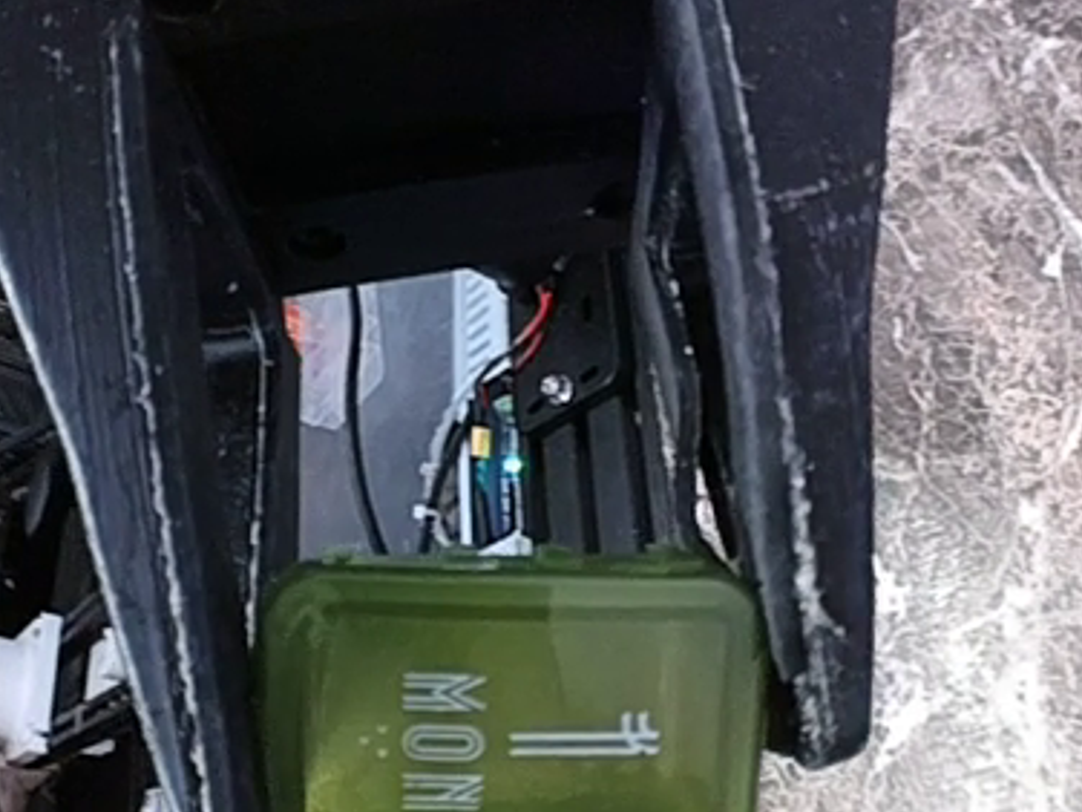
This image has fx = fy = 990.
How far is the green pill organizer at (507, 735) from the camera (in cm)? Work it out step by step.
Real size ≈ 3.9 cm
Edge pixels: (266, 734), (761, 734)
Size in pixels = 761 - 266 = 495 px
Depth = focal length · real size / size in pixels = 990 · 3.9 / 495 = 7.8 cm
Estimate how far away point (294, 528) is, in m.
0.106
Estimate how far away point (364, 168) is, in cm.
11.7
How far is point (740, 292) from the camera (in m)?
0.071
